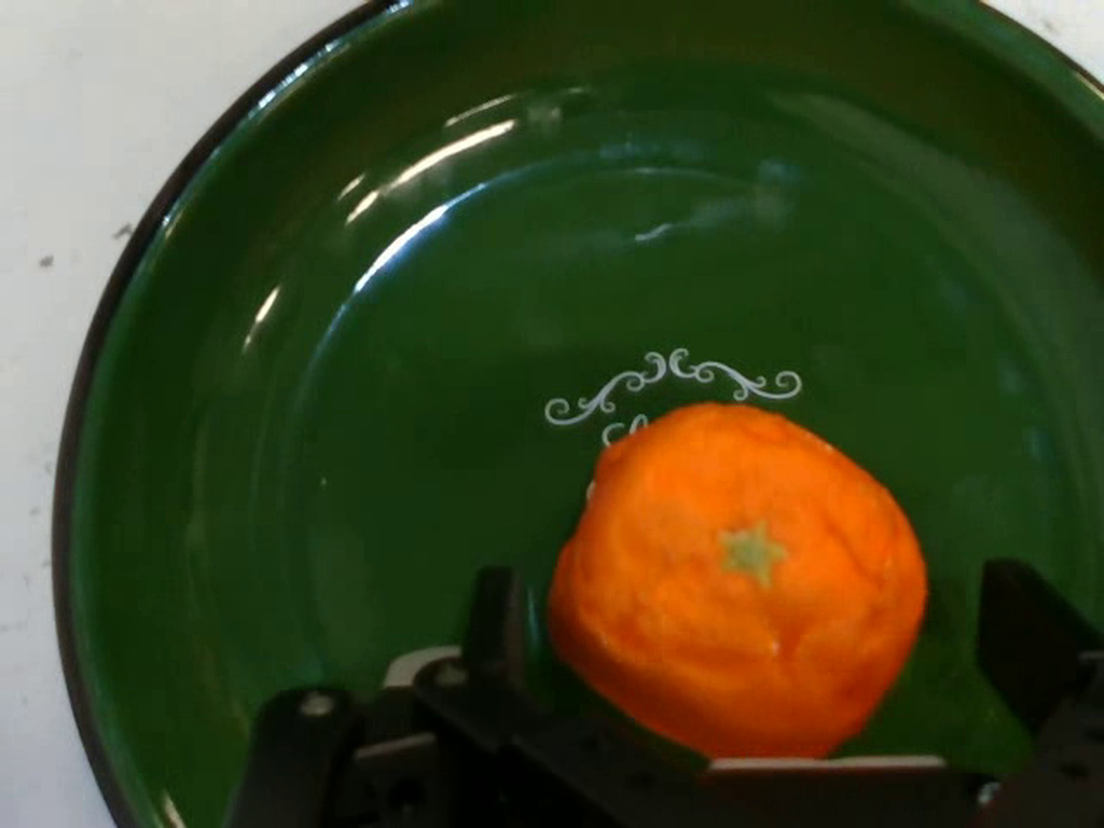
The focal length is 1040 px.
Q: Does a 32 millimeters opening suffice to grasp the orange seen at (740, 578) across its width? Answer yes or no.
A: No
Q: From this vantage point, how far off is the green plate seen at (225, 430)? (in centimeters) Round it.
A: Roughly 21 centimeters
